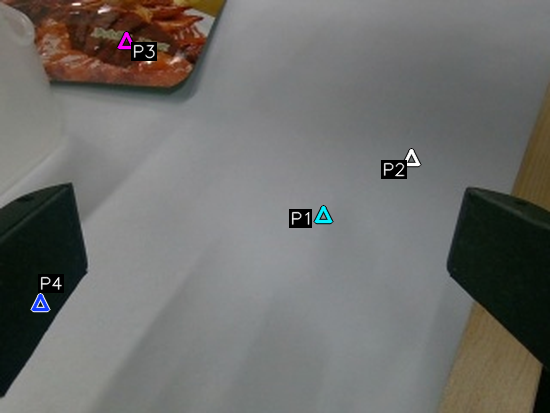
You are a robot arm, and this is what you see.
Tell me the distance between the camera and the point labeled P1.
Close to 16 cm.
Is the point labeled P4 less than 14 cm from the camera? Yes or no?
yes
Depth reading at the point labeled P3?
About 20 cm from the camera.
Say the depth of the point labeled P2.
The depth is 18 cm.
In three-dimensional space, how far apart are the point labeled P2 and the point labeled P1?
The distance is about 6 cm.
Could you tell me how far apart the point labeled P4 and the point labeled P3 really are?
Looks like 18 cm.
